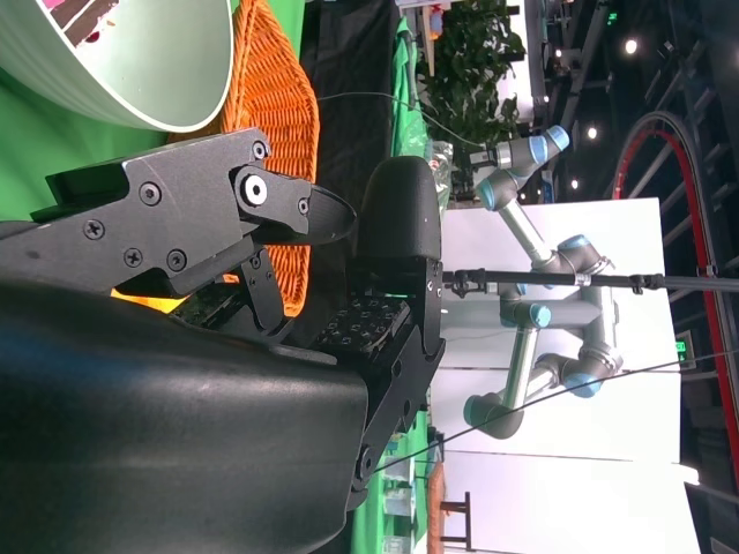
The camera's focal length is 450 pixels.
Q: Determine the distance from the spot at pixel <263, 107> to the spot at pixel <364, 179>. Give it in m.
A: approx. 0.50 m
Q: Which lies at the greater depth: the spot at pixel <263, 107> or the spot at pixel <672, 128>?
A: the spot at pixel <672, 128>
Q: how much farther is the spot at pixel <499, 480> compared to the spot at pixel <364, 179>
Give it in m.
A: approx. 0.59 m
Q: ok so the spot at pixel <718, 499> and the spot at pixel <470, 312>, which one is further away from the camera in this shot
A: the spot at pixel <718, 499>
Q: What's the distance to the spot at pixel <471, 184> from the camera position in m?
A: approx. 1.43 m
Q: Estimate the distance that separates the spot at pixel <672, 128> and the spot at pixel <470, 312>. Give it in m.
A: approx. 3.49 m
